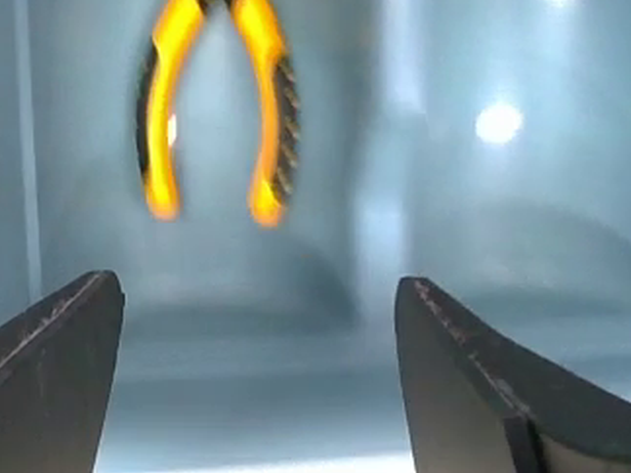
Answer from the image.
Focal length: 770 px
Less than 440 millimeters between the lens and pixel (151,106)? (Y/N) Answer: Y
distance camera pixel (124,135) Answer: Roughly 270 millimeters.
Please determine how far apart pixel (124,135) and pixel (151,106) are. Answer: Estimated: 16 millimeters.
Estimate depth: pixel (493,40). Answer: Pixel (493,40) sits about 290 millimeters away.
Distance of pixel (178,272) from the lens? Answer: 290 millimeters, roughly.
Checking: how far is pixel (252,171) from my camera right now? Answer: About 283 millimeters from the camera.
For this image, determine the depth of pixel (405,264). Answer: Roughly 299 millimeters.
